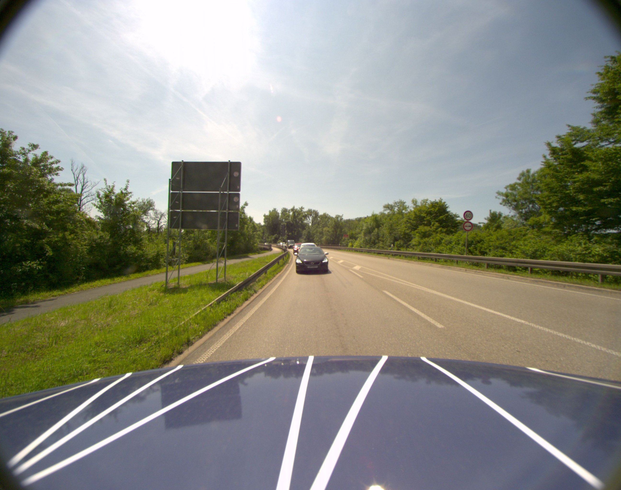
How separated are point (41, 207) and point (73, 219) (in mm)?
1144

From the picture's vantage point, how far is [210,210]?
9031 millimetres

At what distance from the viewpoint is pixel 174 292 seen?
26.1ft

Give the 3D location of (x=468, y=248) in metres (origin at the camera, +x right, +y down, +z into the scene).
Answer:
(11.00, 0.09, 15.25)

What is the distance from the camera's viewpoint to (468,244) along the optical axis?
1542 cm

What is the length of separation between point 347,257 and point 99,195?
21157 mm

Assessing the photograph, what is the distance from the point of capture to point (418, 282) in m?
8.96

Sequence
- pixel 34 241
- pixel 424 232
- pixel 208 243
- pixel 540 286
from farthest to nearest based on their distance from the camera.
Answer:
1. pixel 208 243
2. pixel 424 232
3. pixel 34 241
4. pixel 540 286

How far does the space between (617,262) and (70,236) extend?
73.8 ft

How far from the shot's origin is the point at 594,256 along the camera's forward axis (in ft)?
27.0

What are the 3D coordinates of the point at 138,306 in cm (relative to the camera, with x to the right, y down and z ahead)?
(-500, 171, 628)

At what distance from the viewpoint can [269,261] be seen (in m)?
18.2

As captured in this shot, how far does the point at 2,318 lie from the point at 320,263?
439 inches

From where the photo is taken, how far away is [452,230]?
72.3 feet

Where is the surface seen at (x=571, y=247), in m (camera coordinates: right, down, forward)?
(10.75, 0.00, 9.01)

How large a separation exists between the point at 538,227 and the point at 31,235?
80.6 ft

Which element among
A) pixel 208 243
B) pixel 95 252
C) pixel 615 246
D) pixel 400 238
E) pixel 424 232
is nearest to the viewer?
pixel 615 246

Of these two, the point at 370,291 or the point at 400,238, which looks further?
the point at 400,238

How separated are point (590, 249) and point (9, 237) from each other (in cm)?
2367

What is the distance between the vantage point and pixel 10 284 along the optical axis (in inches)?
325

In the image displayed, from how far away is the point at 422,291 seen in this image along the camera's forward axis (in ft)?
24.5

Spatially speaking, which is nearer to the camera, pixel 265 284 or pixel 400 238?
pixel 265 284

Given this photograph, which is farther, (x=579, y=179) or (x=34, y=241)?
(x=34, y=241)
